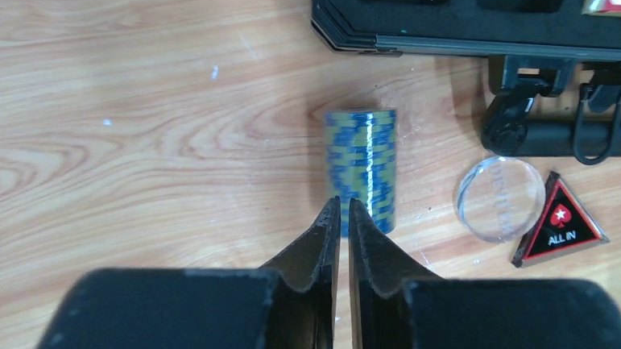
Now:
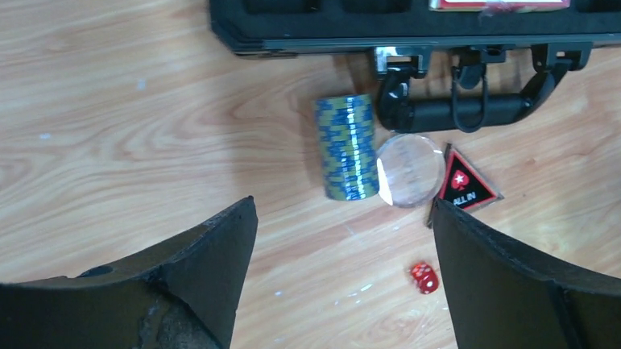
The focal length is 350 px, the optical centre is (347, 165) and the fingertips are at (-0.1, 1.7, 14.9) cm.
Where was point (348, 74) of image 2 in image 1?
[448, 80]
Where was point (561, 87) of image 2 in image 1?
out of view
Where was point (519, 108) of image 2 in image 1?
out of view
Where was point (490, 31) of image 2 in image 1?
out of view
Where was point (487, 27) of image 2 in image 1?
out of view
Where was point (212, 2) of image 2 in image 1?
out of view
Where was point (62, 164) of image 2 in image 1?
[122, 154]
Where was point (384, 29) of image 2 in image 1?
[521, 33]
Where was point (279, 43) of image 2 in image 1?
[393, 40]
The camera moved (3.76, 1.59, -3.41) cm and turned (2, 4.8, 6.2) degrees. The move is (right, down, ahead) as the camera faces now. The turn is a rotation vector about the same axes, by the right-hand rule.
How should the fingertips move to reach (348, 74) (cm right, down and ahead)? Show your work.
In image 1: (448, 80)
Lens distortion: small
Without the rotation = (448, 80) rotated by (-2, -4.8, -6.2) degrees = (408, 86)
Shift in x = 408 − 348 = 60 px
Pixels from centre = 408 − 347 = 61 px
Depth = (focal length × move right − pixels from centre × move ahead) / shift = (350 × 3.76 − 61 × (-3.41)) / 60 = (1316 − (-208.01)) / 60 = 1524.01 / 60 = 25.4 cm
Right of the camera = (x − centre x) × depth / focal length = (348 − 347) × 25.4 / 350 = 0.1 cm
Down from the camera = (y − centre y) × depth / focal length = (74 − 165) × 25.4 / 350 = -6.6 cm
From the fingertips = (right, down, depth) − fingertips = (0.1, -6.6, 25.4) − (-0.1, 1.7, 14.9) = (0.2, -8.3, 10.5) cm
Between the fingers? no
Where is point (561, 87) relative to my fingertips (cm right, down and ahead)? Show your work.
In image 1: out of view, so can't triangulate
Estimated depth ≈ 29.4 cm
Right of the camera ≈ 18.2 cm
Down from the camera ≈ -6.6 cm
From the fingertips = (right, down, depth) − fingertips = (18.2, -6.6, 29.4) − (-0.1, 1.7, 14.9) = (18.3, -8.3, 14.5) cm
Between the fingers? no
